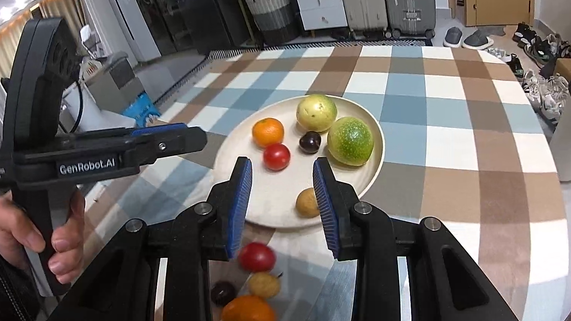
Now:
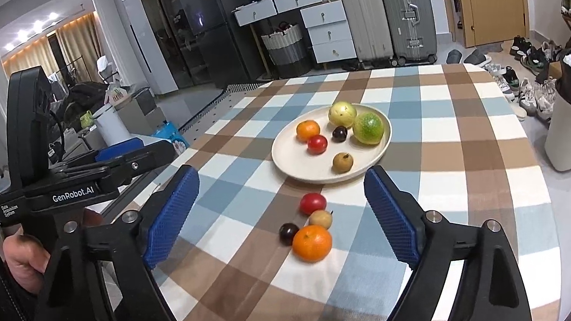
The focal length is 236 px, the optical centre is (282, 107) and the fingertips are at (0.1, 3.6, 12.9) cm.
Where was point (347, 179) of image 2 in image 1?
[310, 225]
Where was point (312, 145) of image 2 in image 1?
[269, 158]
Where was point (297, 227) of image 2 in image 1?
[232, 290]
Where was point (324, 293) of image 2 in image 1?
out of view
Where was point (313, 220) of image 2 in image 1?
[253, 287]
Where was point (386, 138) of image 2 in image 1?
[377, 156]
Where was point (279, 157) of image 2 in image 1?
[224, 170]
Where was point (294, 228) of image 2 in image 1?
[229, 290]
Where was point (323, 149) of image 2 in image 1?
[284, 165]
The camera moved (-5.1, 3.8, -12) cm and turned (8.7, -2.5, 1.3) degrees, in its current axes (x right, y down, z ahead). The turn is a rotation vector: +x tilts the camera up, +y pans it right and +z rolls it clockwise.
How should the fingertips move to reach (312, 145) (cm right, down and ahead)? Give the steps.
Same point in image 1: (269, 158)
Lens distortion: small
Without the rotation = (269, 158) rotated by (-8.7, 2.5, -1.3) degrees = (281, 197)
Parallax in y = 197 - 145 = 52 px
Pixels from centre = 197 - 107 = 90 px
Depth = (focal length · move down - pixels from centre · move ahead) / parallax = (236 · 3.8 - 90 · (-12)) / 52 = (896.8 - (-1080)) / 52 = 1976.8 / 52 = 38.0 cm
Right of the camera ≈ 5.0 cm
Down from the camera ≈ 6.2 cm
Offset = (right, down, depth) - fingertips = (5.0, 6.2, 38.0) - (0.1, 3.6, 12.9) = (4.9, 2.6, 25.1) cm
Between the fingers? no
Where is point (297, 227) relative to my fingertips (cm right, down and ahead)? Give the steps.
Same point in image 1: (232, 290)
Lens distortion: too large to triangulate
Estimated depth ≈ 24.6 cm
Right of the camera ≈ 1.7 cm
Down from the camera ≈ 13.9 cm
Offset = (right, down, depth) - fingertips = (1.7, 13.9, 24.6) - (0.1, 3.6, 12.9) = (1.6, 10.3, 11.7) cm
Between the fingers? no
